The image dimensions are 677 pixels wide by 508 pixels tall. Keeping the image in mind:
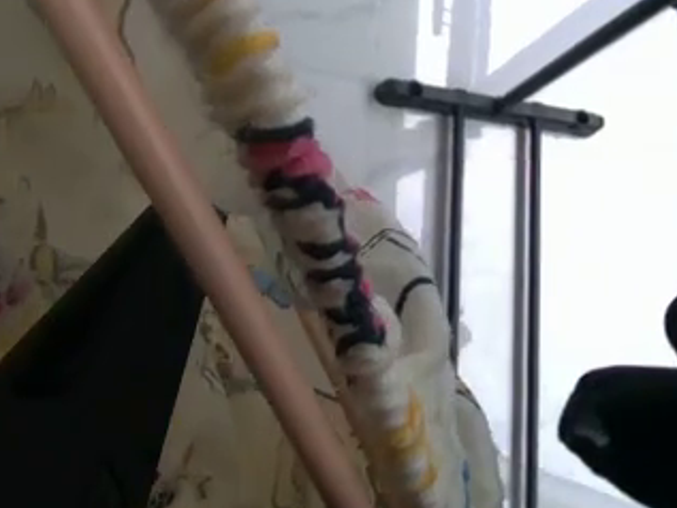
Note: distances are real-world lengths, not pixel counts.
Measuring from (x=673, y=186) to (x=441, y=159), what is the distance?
1.555ft

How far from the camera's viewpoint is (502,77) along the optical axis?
117.8 centimetres

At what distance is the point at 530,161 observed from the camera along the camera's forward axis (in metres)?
1.17

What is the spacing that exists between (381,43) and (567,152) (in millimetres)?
381

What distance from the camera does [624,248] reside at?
119.7 centimetres

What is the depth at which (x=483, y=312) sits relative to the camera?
1125mm

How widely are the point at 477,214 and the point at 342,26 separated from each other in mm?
379

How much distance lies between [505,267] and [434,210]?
15.5cm

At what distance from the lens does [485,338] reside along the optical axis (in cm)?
112.2

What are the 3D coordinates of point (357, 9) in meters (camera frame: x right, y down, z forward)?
(0.033, -0.402, 1.122)

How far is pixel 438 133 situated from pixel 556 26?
12.78 inches

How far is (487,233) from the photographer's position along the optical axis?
1138 mm

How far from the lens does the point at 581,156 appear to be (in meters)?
1.20

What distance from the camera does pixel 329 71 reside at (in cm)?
110.3

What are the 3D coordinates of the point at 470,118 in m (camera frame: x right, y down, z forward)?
(0.228, -0.231, 1.153)

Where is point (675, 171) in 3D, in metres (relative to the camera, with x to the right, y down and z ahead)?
(0.643, -0.154, 1.238)

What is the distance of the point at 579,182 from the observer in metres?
1.19

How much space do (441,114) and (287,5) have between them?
303 mm
